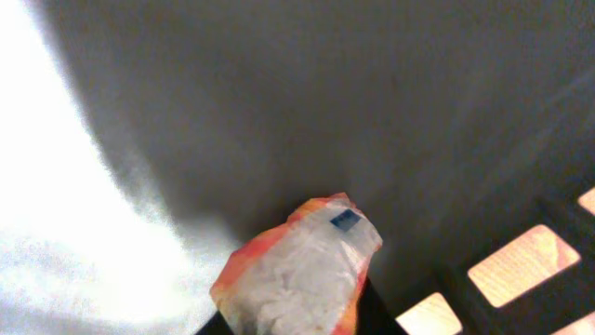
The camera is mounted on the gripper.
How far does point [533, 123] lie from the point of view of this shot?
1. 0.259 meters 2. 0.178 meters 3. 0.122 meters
3. 0.122 meters
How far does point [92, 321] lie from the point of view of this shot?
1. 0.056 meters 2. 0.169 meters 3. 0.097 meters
3. 0.097 meters
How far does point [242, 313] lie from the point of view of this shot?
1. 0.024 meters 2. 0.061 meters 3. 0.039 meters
2. 0.061 meters
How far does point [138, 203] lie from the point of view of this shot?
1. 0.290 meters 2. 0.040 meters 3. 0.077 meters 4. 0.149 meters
3. 0.077 meters
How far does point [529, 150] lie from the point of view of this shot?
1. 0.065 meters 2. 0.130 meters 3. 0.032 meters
2. 0.130 meters
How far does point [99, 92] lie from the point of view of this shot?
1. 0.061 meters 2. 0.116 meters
1. 0.061 meters
